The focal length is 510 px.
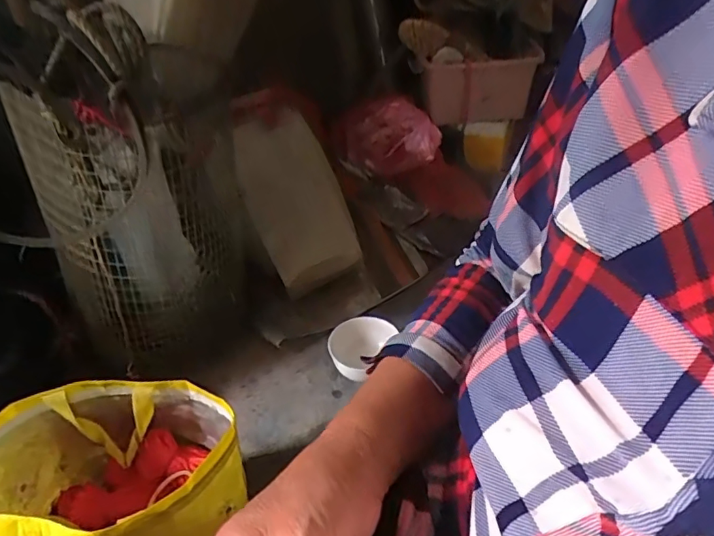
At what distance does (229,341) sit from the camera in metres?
1.029

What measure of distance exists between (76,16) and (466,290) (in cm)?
52.7

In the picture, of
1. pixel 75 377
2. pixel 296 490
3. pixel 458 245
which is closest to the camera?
pixel 296 490

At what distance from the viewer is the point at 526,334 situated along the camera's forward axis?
0.249m

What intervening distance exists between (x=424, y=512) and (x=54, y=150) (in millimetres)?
616

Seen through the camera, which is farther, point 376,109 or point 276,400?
point 376,109

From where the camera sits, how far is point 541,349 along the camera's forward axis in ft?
0.785

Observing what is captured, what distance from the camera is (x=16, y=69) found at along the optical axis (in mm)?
631

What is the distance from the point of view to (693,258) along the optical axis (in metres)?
0.191

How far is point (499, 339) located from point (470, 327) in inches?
3.94

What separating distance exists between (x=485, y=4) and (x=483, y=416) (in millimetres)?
1229

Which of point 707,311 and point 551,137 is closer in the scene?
point 707,311

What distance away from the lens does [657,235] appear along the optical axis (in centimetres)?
20.6

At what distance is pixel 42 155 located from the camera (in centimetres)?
69.8

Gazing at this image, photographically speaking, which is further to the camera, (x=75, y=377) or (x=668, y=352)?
(x=75, y=377)

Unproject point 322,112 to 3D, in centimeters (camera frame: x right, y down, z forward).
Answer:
(-8.6, -39.7, 132.7)

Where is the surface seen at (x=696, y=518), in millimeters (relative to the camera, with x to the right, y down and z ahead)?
(115, 85, 167)

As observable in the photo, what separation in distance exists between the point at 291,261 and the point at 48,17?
504mm

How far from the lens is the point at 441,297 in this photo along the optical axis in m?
0.388

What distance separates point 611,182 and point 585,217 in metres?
0.019

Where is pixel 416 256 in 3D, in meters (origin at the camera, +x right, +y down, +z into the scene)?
(0.140, -0.027, 1.181)

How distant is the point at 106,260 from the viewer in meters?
0.760

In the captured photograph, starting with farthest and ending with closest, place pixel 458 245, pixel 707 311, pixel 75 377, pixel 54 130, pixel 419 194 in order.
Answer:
pixel 419 194 → pixel 458 245 → pixel 75 377 → pixel 54 130 → pixel 707 311
